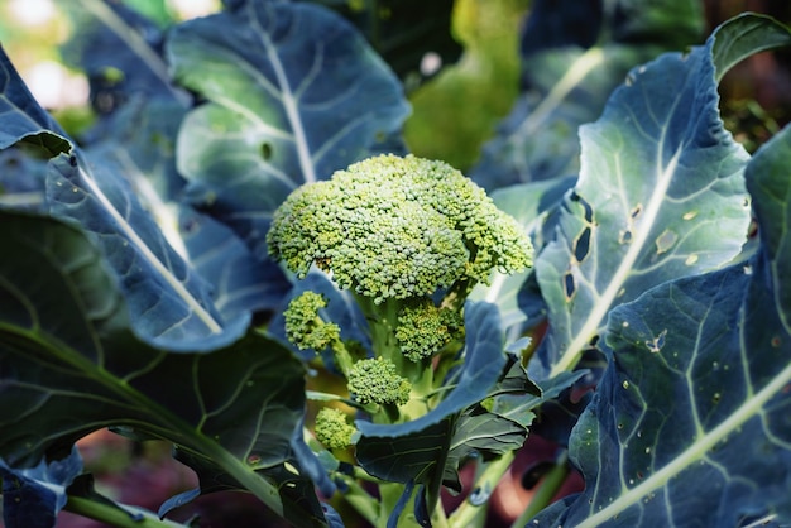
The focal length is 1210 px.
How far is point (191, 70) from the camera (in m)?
0.710
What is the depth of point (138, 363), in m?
0.469
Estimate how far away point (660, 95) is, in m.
0.623
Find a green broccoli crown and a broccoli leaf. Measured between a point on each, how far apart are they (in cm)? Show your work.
Green broccoli crown: at (396, 230), depth ≈ 54.7 cm
Broccoli leaf: at (642, 201), depth ≈ 62.2 cm
Offset across the image ≈ 12.8 cm
Depth offset = 62.2 − 54.7 = 7.5 cm
Straight-line distance = √(offset across the image² + depth offset²) = √(12.8² + 7.5²) = 14.8 cm
